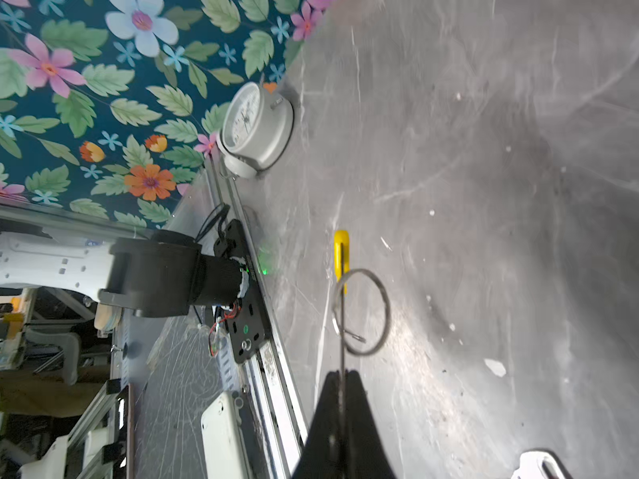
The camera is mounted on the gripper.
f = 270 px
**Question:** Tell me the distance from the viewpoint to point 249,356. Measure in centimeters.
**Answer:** 36.0 centimeters

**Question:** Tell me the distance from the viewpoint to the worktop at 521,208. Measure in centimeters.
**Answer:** 18.6 centimeters

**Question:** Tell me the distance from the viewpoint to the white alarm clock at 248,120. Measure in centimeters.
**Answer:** 40.3 centimeters

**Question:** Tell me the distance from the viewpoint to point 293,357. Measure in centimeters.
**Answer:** 31.5 centimeters

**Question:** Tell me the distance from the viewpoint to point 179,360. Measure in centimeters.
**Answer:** 48.2 centimeters

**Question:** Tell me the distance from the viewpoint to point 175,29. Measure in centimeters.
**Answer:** 43.7 centimeters

